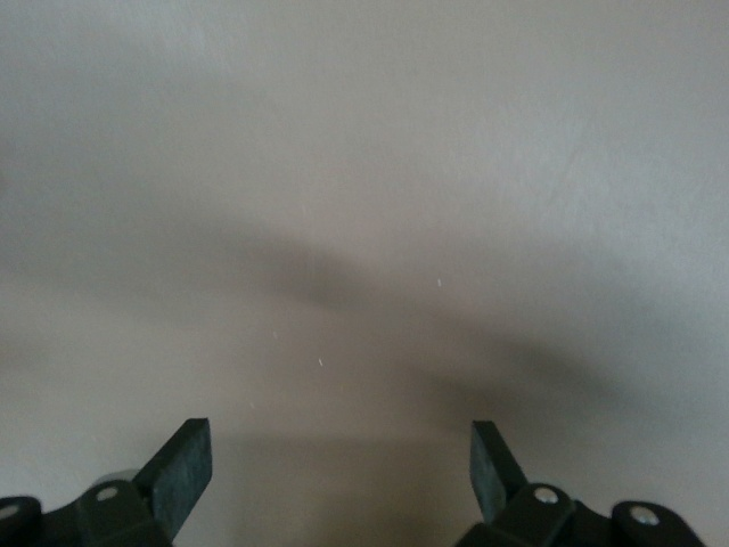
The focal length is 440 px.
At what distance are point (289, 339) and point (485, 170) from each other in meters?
0.163

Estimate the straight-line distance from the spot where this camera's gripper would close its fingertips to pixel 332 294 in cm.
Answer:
13.1

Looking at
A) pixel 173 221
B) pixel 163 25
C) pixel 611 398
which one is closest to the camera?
pixel 163 25

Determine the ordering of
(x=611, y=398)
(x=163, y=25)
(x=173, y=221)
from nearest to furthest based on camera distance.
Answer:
1. (x=163, y=25)
2. (x=173, y=221)
3. (x=611, y=398)

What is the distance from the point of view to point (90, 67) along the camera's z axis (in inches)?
9.55

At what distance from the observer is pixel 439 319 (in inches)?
11.39

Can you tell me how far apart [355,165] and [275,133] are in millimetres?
50

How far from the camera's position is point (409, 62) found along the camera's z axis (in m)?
0.242

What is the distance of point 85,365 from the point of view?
0.298 m

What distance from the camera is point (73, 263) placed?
27.6cm

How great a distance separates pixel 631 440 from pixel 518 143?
0.232m

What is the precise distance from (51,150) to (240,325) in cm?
15.0

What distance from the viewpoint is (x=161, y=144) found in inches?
10.04

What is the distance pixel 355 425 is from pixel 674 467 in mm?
241

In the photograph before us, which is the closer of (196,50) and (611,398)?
(196,50)

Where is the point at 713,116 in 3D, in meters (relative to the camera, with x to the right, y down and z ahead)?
(0.199, -0.093, 0.252)

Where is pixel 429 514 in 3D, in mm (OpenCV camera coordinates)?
(48, 182, 339)

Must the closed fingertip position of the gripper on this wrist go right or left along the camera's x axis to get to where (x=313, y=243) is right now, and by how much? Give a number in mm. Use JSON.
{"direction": "left", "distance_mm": 23}

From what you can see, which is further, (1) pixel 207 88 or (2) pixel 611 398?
(2) pixel 611 398

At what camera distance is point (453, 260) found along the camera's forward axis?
277mm

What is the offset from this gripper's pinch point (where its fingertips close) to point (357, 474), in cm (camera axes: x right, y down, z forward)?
(0.2, 8.4, 16.3)

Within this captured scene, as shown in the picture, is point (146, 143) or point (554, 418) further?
point (554, 418)

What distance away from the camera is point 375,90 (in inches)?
9.72

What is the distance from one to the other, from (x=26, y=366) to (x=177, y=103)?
0.683ft

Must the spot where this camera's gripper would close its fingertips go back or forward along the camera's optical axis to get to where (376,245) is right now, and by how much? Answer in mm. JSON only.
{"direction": "forward", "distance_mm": 110}

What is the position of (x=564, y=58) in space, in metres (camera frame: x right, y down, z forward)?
(0.109, -0.121, 0.242)

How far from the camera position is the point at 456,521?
0.341 m
